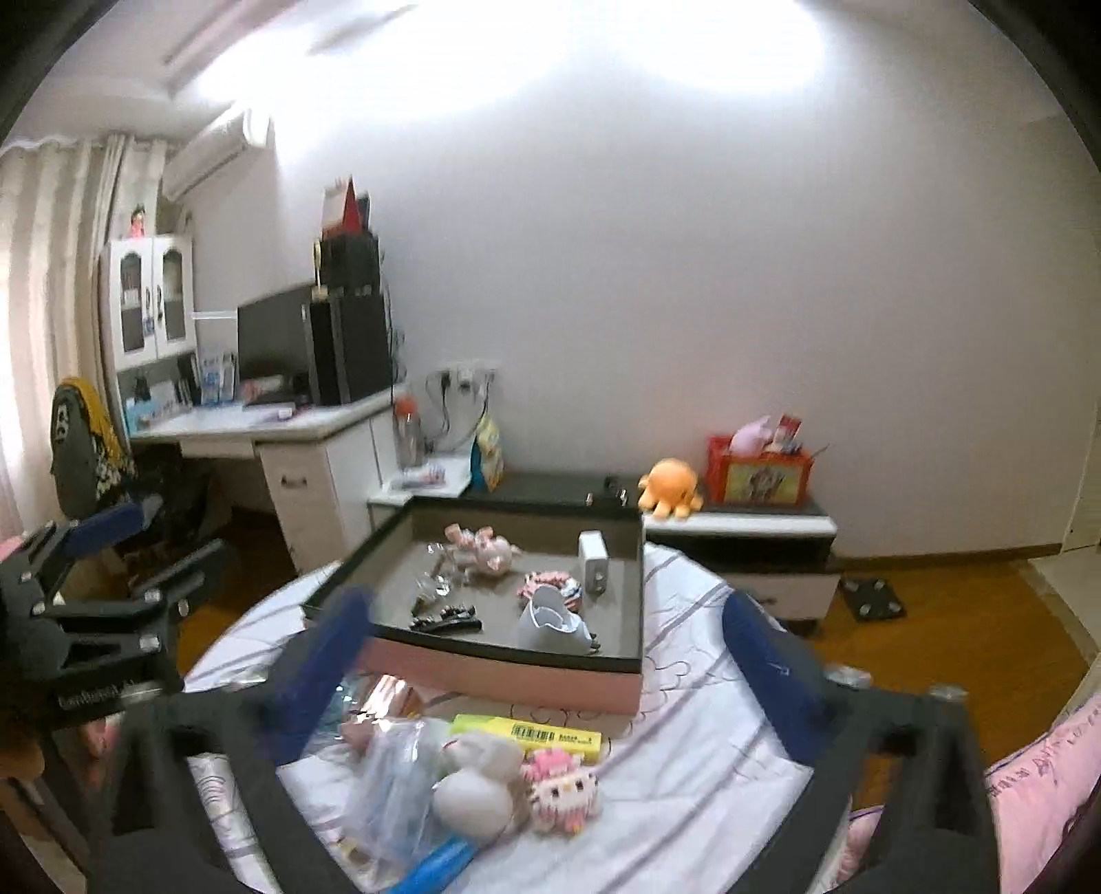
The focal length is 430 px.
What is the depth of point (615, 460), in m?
1.483
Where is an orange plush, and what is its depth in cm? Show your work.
Location: (671, 482)
Edge pixels: (668, 458), (670, 513)
Span in the image = sqrt((670 - 668)^2 + (513 - 458)^2) = 55 px
Physical span: about 15.8 cm
Depth = focal length * physical span / span in the image = 430 * 15.8 / 55 = 123.5 cm
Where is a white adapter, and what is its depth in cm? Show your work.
Location: (590, 544)
Edge pixels: (590, 531), (598, 594)
Span in the image = sqrt((598 - 590)^2 + (594 - 531)^2) = 64 px
Physical span: about 6.6 cm
Depth = focal length * physical span / span in the image = 430 * 6.6 / 64 = 44.3 cm
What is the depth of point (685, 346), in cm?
129.9
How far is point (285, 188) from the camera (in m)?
1.327
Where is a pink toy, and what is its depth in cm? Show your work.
Location: (487, 553)
Edge pixels: (448, 541), (513, 557)
Span in the image = sqrt((513 - 448)^2 + (557 - 541)^2) = 67 px
Physical span: about 7.0 cm
Depth = focal length * physical span / span in the image = 430 * 7.0 / 67 = 44.9 cm
